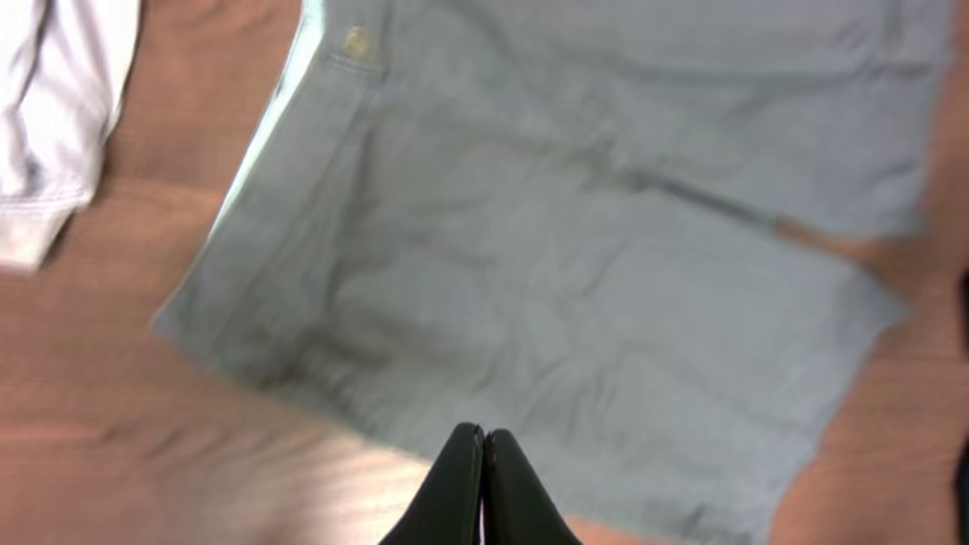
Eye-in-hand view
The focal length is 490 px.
What would the camera-frame (x right, y down, z forward) coordinates of the pale button be, in meters, if you shifted the origin to the gripper's fingertips?

-0.087, -0.188, 0.231

